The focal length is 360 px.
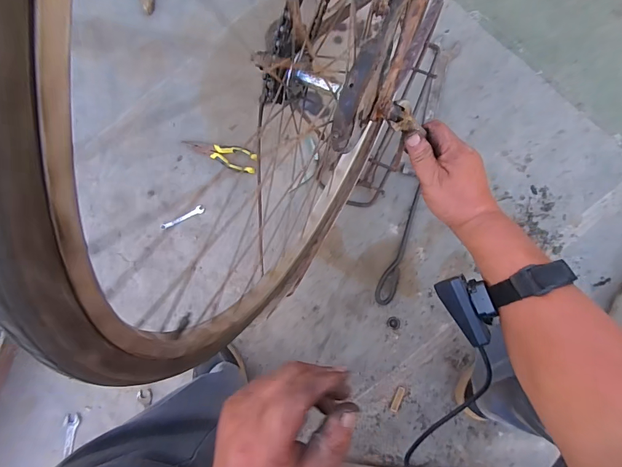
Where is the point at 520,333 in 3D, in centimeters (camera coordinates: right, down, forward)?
(18.4, 8.8, 31.6)

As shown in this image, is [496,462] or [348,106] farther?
[496,462]

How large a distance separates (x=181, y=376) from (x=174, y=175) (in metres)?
0.465

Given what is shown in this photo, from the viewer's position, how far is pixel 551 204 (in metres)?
0.718

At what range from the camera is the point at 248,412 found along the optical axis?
24.1cm

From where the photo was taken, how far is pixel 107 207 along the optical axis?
0.841 meters

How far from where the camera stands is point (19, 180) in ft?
0.401

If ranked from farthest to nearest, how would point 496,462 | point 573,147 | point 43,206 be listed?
point 573,147 > point 496,462 > point 43,206

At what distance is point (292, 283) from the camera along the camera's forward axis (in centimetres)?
59.4

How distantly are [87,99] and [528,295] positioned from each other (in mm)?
983

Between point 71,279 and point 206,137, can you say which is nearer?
point 71,279

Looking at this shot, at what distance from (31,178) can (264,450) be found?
0.629 feet

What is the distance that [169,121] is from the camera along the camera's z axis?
2.766ft

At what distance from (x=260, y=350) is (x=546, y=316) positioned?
1.922 feet

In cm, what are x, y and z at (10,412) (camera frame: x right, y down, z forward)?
(-67.4, 40.2, 80.9)

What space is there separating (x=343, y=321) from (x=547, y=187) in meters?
0.492

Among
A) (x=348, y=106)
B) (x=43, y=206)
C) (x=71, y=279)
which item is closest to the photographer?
(x=43, y=206)

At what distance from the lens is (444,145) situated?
0.384 m

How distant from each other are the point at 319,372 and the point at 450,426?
581mm

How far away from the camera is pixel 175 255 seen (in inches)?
32.41

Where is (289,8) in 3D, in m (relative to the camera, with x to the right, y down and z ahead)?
(-0.020, -0.207, 0.332)

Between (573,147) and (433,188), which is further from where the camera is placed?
(573,147)

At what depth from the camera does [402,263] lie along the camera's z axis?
0.749m
